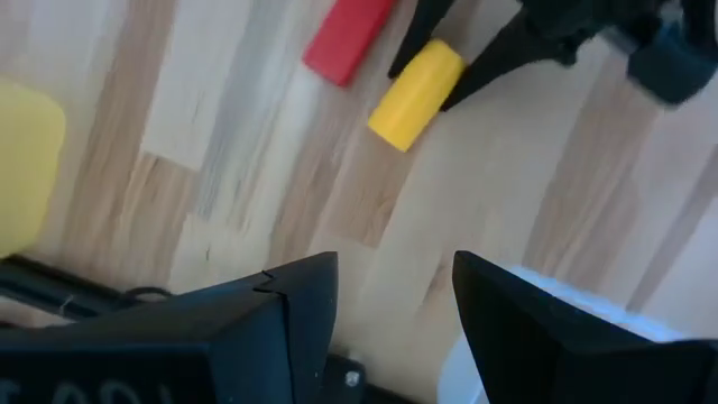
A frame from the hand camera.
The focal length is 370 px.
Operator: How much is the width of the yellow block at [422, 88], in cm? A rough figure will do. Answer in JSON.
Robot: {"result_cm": 3}
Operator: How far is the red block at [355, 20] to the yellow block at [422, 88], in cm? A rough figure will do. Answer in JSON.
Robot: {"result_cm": 6}
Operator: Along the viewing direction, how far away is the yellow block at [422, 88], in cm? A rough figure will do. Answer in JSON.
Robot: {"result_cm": 20}
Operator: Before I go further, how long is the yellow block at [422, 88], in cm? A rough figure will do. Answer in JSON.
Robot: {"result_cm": 6}
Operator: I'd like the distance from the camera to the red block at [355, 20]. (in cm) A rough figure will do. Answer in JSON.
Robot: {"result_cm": 22}
